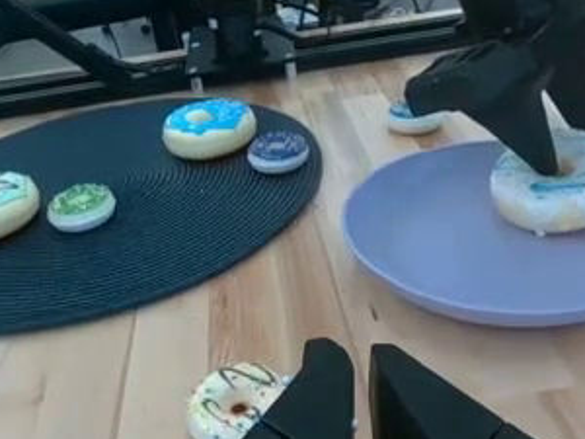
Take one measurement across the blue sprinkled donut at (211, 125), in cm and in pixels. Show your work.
True size ≈ 7.8 cm
Opposite edges: (164, 129), (254, 129)
Size in pixels = 254 - 164 = 90 px
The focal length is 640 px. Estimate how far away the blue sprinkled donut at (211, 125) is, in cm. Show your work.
Depth = focal length * true size / size in pixels = 640 * 7.8 / 90 = 55.5 cm
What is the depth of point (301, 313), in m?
0.360
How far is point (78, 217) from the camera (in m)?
0.460
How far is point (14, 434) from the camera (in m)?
0.307
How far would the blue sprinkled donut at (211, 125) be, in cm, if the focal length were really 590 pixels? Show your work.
Depth = focal length * true size / size in pixels = 590 * 7.8 / 90 = 51.1 cm
